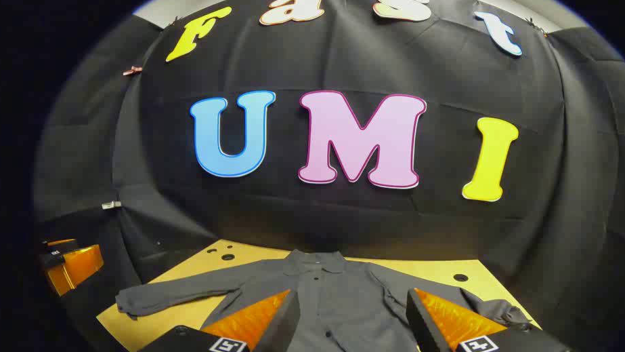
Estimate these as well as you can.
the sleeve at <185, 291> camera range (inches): 18.5
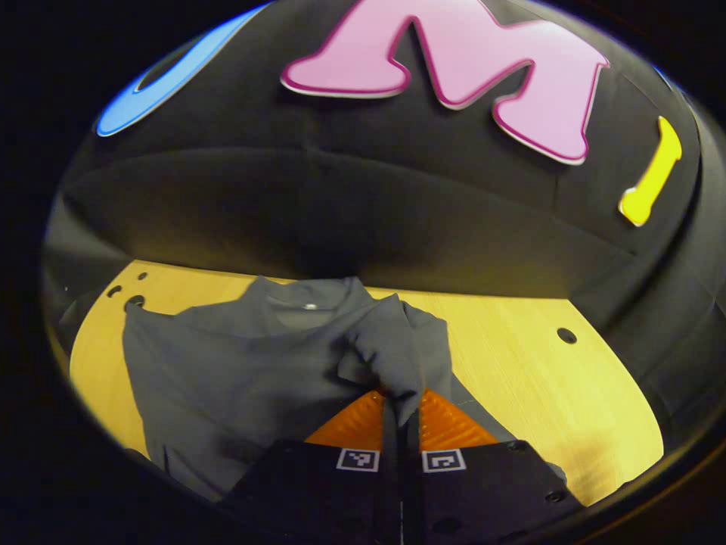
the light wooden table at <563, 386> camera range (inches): 9.5
